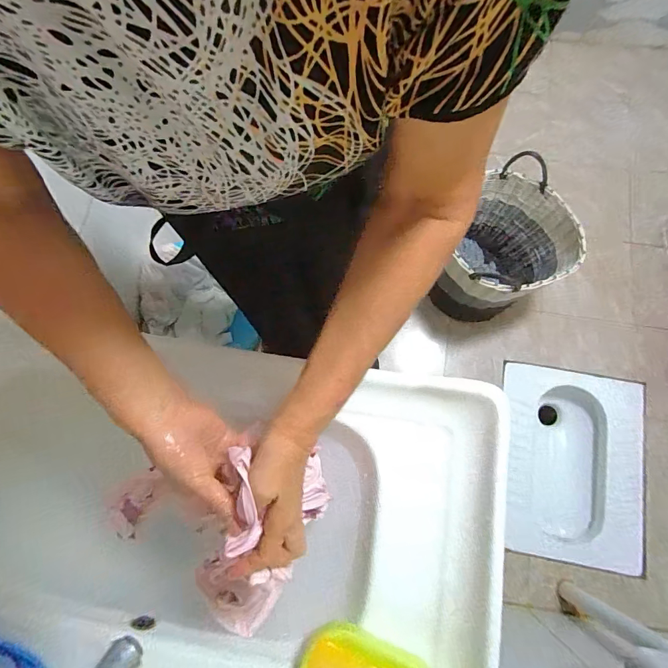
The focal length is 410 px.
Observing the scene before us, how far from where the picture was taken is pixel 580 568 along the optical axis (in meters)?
1.217

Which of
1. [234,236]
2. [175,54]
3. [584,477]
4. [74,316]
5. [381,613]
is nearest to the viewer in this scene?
[175,54]

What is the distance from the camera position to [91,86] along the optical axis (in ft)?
0.680

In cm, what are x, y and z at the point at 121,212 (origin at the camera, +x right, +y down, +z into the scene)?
(-54.8, -31.5, 105.6)

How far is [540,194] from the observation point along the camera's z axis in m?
1.192

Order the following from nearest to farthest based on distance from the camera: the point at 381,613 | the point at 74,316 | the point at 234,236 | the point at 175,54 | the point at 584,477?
the point at 175,54, the point at 74,316, the point at 381,613, the point at 234,236, the point at 584,477

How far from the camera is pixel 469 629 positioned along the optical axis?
451mm

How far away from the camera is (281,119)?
238 mm

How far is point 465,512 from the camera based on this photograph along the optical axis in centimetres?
48.4

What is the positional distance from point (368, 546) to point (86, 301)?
1.367 feet

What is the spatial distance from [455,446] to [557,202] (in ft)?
3.162

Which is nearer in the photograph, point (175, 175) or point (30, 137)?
point (30, 137)

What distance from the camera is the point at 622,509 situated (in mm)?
1275

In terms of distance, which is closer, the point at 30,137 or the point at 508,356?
the point at 30,137

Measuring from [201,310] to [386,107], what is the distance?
1.082m

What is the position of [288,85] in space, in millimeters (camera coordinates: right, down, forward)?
(-24, -133, 218)

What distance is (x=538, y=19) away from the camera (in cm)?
19.5

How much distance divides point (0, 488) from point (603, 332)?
1714 mm

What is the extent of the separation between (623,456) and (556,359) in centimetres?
36.5

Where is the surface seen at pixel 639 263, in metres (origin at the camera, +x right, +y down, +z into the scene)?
(1.124, -0.257, 1.503)

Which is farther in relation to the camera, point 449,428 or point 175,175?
point 449,428

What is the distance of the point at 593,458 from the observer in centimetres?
135.9

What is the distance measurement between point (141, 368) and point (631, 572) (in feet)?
4.813
